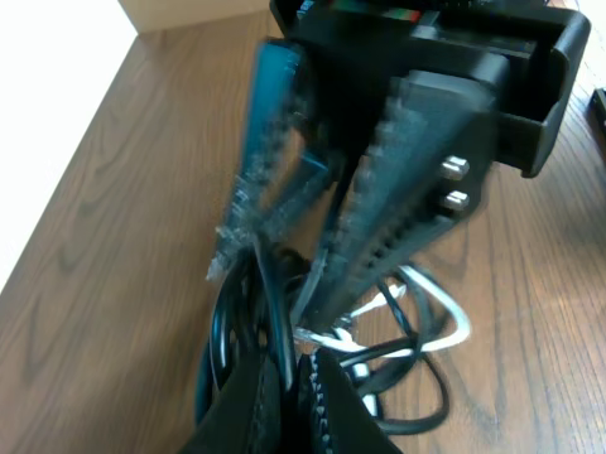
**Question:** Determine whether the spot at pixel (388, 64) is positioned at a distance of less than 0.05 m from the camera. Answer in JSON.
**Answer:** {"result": false}

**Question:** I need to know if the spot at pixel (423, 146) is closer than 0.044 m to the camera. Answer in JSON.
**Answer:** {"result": false}

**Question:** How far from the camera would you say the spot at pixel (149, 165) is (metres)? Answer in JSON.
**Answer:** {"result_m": 0.606}

